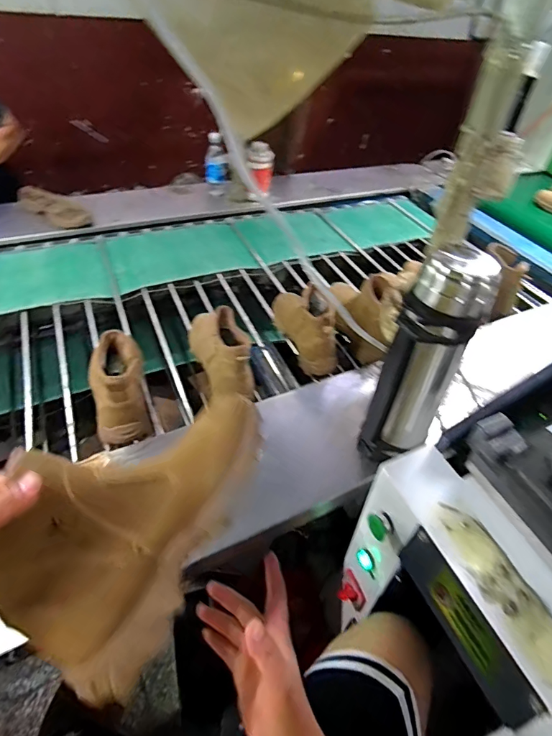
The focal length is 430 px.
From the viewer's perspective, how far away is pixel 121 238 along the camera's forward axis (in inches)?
51.47

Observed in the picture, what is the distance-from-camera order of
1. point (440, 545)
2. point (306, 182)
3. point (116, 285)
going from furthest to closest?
1. point (306, 182)
2. point (116, 285)
3. point (440, 545)

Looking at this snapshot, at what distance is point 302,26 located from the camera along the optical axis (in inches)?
14.46

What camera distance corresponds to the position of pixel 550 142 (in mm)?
1818

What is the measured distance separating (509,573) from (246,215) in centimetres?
127.8

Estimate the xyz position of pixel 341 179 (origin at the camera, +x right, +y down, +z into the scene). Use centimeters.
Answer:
(27.2, -77.6, 166.9)

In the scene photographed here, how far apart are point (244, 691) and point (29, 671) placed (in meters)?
1.023

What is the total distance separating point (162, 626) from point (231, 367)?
1.605ft

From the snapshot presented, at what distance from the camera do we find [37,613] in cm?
36.6

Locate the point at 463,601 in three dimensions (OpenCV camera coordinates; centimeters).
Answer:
(22.7, 27.6, 53.0)

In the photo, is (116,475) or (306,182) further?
(306,182)

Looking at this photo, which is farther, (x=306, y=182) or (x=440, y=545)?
(x=306, y=182)

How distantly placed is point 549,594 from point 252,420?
0.406 m

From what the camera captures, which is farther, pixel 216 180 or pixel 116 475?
pixel 216 180

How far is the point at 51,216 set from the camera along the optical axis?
1.310 metres

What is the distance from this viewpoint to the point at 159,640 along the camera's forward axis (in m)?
0.373

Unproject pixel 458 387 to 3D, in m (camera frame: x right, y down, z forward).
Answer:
(0.396, 0.039, 0.903)

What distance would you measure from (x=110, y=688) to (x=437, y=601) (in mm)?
399

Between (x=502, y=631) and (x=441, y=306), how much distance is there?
38.5 cm

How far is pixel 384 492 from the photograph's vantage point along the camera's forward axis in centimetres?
63.6

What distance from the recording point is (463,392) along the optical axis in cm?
89.3

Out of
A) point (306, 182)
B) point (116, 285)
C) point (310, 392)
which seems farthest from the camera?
point (306, 182)

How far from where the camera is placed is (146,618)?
37.3 cm
